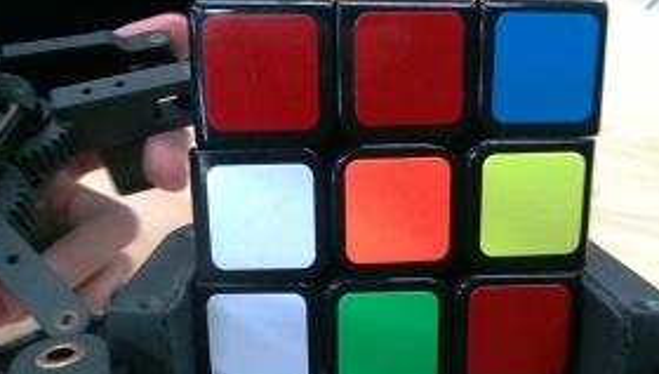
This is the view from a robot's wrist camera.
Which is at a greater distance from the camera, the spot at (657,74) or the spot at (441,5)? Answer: the spot at (657,74)
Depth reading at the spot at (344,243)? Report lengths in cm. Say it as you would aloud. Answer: seven centimetres
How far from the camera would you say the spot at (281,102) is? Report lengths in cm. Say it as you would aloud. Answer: seven centimetres
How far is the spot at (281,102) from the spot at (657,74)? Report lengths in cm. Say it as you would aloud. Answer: thirty-nine centimetres
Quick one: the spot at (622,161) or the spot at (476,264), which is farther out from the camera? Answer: the spot at (622,161)
